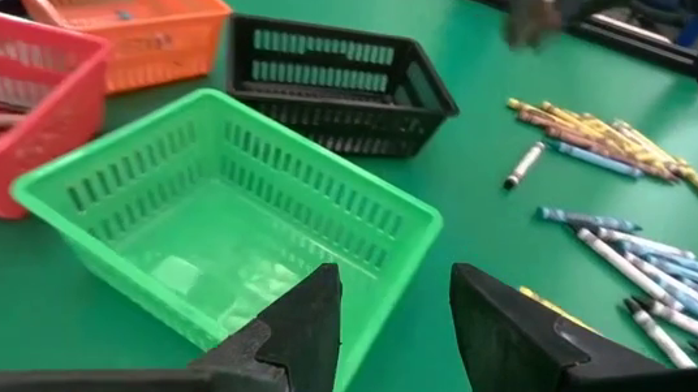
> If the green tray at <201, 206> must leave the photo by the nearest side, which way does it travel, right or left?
Left
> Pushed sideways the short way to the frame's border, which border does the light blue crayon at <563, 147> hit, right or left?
Right
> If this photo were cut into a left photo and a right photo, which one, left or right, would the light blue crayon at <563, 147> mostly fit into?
Right
